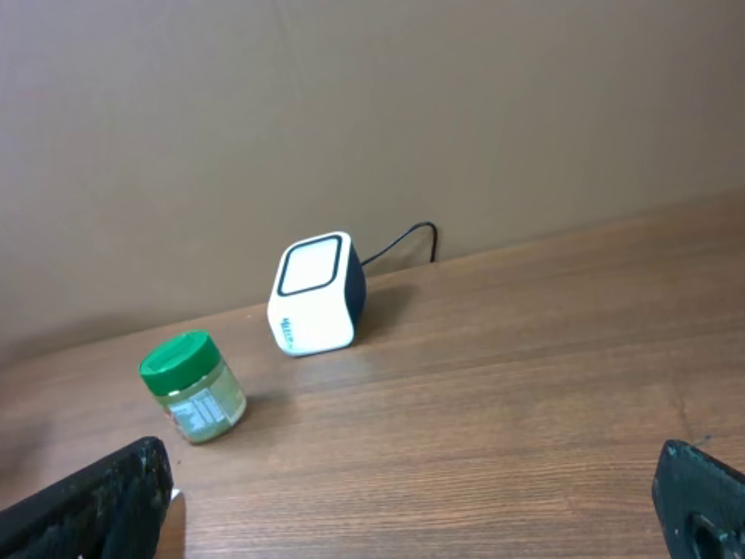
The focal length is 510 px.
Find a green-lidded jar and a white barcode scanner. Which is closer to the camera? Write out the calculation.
Green-lidded jar: pixel (194, 387), depth: about 43.2 cm
White barcode scanner: pixel (315, 295), depth: about 51.4 cm
Compare the depths: 43.2 < 51.4
Closer: green-lidded jar
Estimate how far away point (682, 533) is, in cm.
8.6
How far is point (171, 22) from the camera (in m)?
0.56
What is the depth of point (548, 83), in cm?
53.6
